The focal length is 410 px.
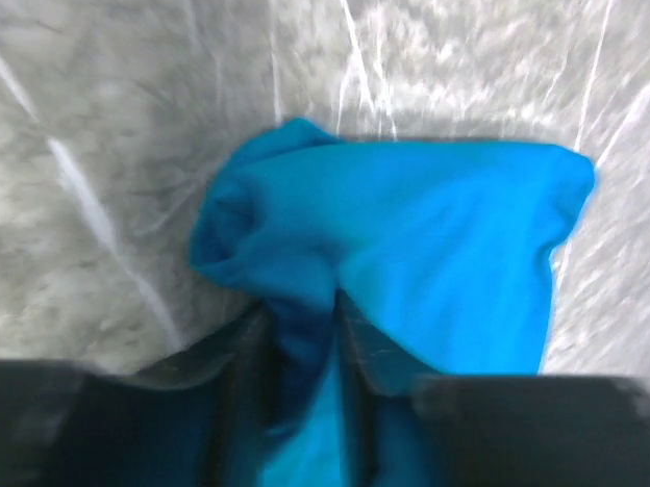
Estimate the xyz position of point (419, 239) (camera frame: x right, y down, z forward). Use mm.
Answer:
(41, -2, 179)

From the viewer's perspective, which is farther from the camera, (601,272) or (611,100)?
(601,272)

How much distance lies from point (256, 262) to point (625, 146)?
279 mm

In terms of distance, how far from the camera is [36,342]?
4.43 inches

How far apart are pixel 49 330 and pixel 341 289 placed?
0.089m

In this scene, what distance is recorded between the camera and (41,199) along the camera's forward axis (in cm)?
10.4

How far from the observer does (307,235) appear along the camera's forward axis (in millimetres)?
143

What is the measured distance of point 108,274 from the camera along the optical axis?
118mm

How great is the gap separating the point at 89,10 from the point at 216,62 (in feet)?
0.107

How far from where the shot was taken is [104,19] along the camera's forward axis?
0.100m

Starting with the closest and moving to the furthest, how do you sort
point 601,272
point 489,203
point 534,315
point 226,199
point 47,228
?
point 47,228
point 226,199
point 489,203
point 534,315
point 601,272

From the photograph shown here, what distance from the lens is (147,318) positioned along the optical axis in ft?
0.421

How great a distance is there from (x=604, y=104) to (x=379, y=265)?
0.190 meters

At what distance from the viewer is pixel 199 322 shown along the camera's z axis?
0.455 ft

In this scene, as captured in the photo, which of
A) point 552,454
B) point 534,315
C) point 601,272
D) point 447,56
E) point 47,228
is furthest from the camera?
point 601,272

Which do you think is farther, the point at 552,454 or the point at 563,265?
the point at 563,265

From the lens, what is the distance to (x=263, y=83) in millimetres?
127

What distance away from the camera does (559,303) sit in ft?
0.964

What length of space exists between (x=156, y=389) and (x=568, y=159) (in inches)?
10.10

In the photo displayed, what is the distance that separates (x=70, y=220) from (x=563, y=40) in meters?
0.232

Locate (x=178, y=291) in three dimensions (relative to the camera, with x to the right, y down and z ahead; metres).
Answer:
(-0.048, 0.016, 0.132)

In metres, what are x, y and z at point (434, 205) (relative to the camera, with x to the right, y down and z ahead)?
(0.048, -0.017, 0.179)

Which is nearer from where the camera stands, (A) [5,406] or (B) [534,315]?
(A) [5,406]
